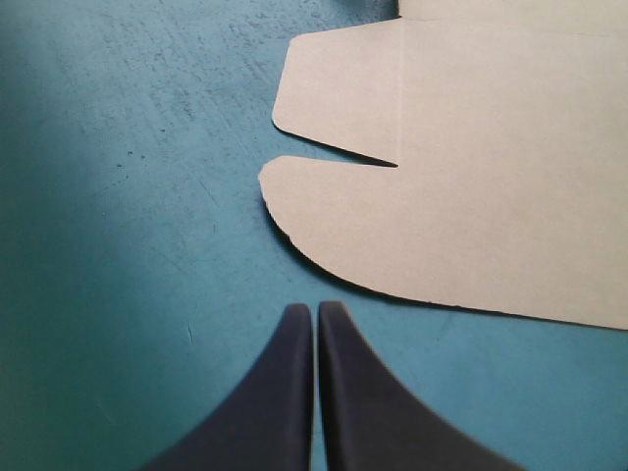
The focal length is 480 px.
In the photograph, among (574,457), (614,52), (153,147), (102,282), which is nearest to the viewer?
(574,457)

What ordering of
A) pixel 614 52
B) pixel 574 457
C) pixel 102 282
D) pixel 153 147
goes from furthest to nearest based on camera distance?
pixel 614 52 → pixel 153 147 → pixel 102 282 → pixel 574 457

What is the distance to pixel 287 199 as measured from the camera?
329 millimetres

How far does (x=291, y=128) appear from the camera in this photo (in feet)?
1.219

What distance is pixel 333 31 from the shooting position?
44.8 centimetres

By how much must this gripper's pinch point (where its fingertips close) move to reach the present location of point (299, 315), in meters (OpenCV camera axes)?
(-0.004, -0.008, -0.013)

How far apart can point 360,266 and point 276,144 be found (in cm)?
11.8

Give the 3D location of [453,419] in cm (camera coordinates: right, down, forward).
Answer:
(7.2, 10.5, 24.7)

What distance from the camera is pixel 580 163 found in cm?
35.4

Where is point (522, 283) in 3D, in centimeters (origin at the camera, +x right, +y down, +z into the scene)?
(12.7, 4.3, 29.4)

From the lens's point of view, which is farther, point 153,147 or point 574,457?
point 153,147

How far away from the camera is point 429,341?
27.1 centimetres

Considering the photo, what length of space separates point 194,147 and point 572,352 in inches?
10.82

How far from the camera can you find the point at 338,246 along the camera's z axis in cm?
30.7

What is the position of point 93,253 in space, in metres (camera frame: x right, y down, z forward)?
(-0.134, 0.026, 0.302)

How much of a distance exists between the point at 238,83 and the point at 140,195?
5.19 inches

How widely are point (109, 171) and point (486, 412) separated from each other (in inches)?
11.04

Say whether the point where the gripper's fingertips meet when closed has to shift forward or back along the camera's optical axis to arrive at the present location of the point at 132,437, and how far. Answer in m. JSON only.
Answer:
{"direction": "forward", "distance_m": 0.120}

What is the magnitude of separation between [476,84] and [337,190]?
6.54 inches

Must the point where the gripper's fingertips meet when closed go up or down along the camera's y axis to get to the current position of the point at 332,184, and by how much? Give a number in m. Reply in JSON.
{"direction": "up", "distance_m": 0.050}

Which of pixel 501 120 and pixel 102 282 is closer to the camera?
pixel 102 282

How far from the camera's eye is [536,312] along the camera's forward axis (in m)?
0.283

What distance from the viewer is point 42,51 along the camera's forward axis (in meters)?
0.423

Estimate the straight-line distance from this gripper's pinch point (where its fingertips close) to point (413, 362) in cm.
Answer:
16.1

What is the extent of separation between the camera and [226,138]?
0.363m

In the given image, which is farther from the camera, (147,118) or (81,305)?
(147,118)

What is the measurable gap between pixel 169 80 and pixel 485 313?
29.9 centimetres
